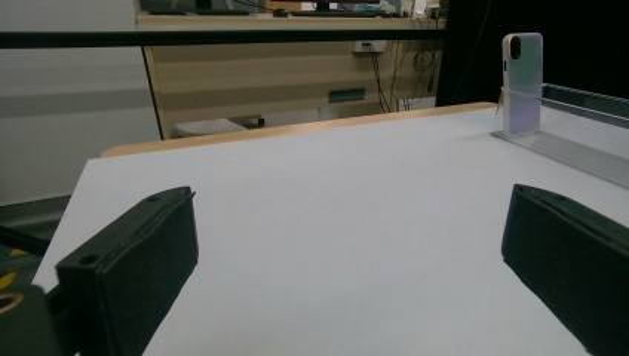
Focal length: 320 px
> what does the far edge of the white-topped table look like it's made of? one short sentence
The far edge looks like light-coloured wood.
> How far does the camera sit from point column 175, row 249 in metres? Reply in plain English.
About 0.081 m from the camera.
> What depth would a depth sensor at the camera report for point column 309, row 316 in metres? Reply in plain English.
That's 0.200 m.
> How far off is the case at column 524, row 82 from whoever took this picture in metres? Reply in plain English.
Depth: 0.472 m.
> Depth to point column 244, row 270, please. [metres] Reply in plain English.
Around 0.235 m.
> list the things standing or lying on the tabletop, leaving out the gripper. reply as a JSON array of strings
["phone or phone case with a pale iridescent back", "clear plastic tray or holder"]
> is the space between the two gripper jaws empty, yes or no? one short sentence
Yes, there is nothing held between the jaws.
